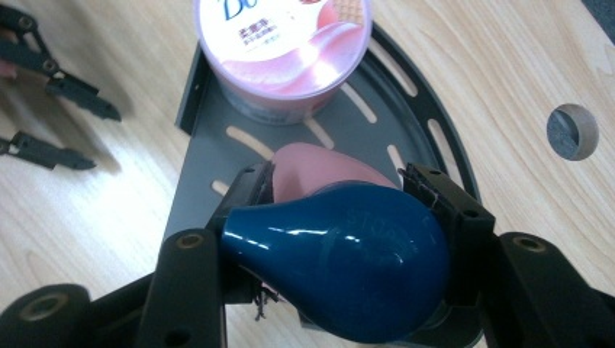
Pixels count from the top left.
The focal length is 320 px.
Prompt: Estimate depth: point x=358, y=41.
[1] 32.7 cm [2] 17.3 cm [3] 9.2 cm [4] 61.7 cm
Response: 2

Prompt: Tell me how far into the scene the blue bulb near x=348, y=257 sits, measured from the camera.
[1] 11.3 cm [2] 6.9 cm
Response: 2

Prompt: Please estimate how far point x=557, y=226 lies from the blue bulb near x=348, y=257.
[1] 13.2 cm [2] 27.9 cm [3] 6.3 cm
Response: 2

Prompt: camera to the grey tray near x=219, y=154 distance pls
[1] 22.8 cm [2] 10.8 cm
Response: 1

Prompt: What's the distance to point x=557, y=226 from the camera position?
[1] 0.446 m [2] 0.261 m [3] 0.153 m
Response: 2

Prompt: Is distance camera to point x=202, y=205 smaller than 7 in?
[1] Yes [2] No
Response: 2

